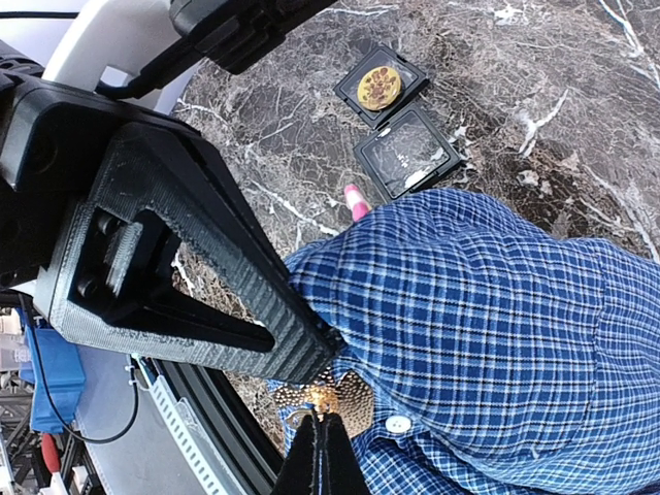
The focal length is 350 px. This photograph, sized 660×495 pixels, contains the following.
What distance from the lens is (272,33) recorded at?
90 millimetres

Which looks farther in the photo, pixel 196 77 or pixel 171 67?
pixel 196 77

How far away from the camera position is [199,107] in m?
0.461

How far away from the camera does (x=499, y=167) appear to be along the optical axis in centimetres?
23.8

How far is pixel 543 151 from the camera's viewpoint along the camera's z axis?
219mm

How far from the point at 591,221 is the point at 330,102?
0.258m

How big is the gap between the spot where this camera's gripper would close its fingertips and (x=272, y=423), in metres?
0.259

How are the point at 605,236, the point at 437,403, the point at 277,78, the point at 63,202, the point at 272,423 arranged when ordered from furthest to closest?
the point at 277,78
the point at 272,423
the point at 605,236
the point at 437,403
the point at 63,202

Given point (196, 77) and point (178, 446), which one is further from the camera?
point (196, 77)

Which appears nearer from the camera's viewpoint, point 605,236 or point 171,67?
point 171,67

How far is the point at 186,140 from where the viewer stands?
0.099 m

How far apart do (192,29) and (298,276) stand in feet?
0.230

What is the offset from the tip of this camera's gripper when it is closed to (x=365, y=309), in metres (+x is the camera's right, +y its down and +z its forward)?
(0.011, -0.036, -0.001)

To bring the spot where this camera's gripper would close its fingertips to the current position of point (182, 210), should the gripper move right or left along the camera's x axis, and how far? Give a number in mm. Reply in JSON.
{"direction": "left", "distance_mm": 31}

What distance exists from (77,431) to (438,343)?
87.5 cm

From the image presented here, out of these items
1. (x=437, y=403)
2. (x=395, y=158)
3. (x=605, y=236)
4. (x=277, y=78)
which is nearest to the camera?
(x=437, y=403)

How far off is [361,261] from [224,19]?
2.95 inches

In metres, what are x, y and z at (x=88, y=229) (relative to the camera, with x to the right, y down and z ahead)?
(-0.057, -0.005, 0.074)

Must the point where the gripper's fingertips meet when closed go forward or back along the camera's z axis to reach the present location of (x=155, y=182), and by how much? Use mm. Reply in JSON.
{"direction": "back", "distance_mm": 22}

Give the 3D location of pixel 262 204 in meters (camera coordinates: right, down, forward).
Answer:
(-0.060, -0.045, 0.362)

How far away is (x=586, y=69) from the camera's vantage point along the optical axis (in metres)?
0.200

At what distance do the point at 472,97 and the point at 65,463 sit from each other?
1.084 m

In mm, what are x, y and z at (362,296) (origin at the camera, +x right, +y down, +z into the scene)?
(11, 13, 93)

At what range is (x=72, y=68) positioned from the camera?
7.0 cm

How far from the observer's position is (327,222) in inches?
12.42

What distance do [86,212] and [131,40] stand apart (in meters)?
0.050

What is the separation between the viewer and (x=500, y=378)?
96 millimetres
